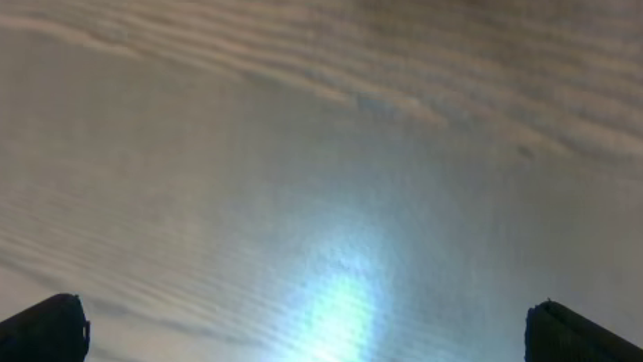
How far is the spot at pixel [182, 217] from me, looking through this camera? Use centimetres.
Somewhere near 32.7 cm.

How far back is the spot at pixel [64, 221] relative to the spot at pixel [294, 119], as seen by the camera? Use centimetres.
About 4.7 cm further away.

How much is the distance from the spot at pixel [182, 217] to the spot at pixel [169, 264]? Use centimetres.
About 3.8 cm apart.

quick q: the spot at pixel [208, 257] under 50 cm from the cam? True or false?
True.

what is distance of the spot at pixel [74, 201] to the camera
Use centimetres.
Its depth is about 34.4 cm.

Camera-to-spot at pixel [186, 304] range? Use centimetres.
Maybe 33.5 cm.

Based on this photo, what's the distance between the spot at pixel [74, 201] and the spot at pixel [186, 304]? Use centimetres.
That's roughly 11.9 cm.

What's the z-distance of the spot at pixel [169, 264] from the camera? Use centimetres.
Depth: 33.4 cm.

